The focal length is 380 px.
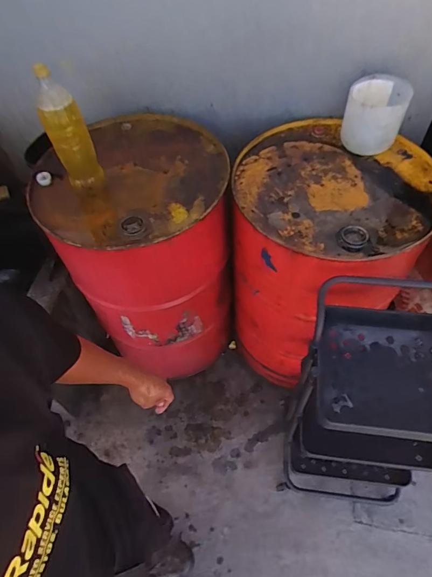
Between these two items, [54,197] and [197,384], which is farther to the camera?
[197,384]

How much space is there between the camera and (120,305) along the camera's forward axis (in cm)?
114.6

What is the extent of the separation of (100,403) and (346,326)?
1067mm

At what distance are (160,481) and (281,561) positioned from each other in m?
0.48

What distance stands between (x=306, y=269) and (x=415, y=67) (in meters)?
0.68

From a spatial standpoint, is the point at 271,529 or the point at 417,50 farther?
the point at 271,529

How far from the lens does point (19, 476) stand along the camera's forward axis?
0.832 ft

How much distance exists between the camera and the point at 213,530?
130.2 centimetres

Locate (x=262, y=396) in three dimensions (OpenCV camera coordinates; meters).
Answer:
(0.189, 0.437, 1.531)

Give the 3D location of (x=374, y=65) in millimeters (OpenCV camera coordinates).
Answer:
(506, -713, 1211)

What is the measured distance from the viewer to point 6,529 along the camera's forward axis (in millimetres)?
242

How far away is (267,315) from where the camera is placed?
3.989 ft

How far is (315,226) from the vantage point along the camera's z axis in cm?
94.4

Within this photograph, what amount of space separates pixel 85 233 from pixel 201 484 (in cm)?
98.5

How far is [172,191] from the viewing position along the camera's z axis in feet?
3.50

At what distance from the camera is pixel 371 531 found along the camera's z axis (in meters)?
1.26

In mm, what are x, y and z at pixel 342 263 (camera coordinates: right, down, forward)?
(296, -57, 882)

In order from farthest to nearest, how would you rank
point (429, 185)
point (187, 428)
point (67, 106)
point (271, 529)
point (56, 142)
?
point (187, 428)
point (271, 529)
point (429, 185)
point (56, 142)
point (67, 106)

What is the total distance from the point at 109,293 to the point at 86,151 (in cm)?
39.3

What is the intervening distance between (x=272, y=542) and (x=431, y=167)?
1280 millimetres

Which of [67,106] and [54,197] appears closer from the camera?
[67,106]

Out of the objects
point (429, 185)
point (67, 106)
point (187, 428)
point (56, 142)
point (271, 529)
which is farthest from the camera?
point (187, 428)

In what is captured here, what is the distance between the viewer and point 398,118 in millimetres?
988
